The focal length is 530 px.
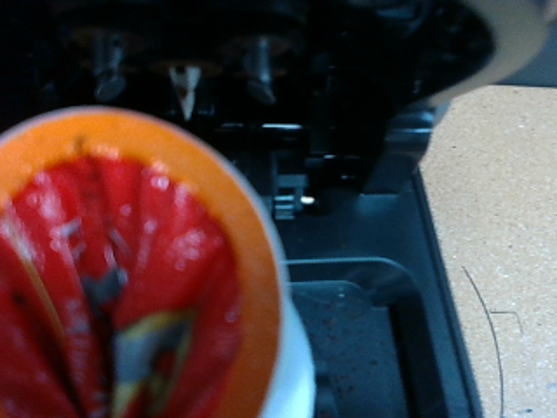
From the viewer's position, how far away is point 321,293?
0.131 metres

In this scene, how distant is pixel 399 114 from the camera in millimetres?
114

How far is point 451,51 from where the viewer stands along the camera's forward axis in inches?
3.11

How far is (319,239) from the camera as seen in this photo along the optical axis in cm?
12.8

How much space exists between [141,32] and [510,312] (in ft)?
1.380

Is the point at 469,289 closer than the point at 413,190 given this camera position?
No

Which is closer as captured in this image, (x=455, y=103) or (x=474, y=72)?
(x=474, y=72)

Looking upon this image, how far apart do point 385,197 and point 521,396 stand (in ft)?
1.080

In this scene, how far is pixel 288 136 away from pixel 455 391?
73 millimetres

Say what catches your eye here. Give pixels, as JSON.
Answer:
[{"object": "red-topped pod", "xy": [131, 279]}]

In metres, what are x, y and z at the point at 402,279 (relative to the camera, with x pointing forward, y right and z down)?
(0.127, 0.028, 0.017)

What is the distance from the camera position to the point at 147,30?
0.215 feet

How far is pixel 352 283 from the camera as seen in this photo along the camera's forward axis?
13.3 cm

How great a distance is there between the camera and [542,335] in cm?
41.9

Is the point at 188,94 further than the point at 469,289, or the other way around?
the point at 469,289

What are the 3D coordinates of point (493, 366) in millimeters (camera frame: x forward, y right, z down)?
(401, 154, 118)

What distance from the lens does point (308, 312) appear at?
0.128m
